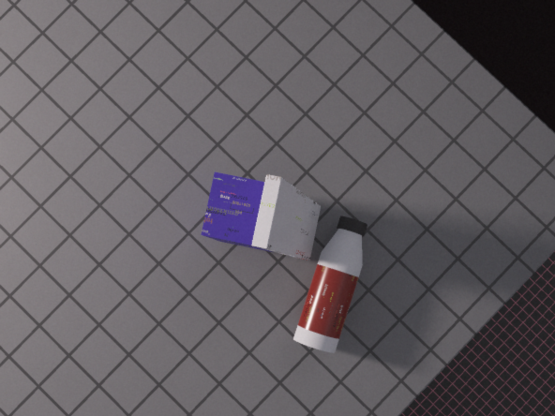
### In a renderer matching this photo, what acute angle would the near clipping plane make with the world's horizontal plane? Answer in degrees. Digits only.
6

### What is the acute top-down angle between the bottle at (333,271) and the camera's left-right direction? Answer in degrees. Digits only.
72

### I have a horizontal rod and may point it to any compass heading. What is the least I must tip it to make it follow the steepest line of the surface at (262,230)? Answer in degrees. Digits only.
12

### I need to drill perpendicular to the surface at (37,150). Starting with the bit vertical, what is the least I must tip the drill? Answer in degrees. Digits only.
0

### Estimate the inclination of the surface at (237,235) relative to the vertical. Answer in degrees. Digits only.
90

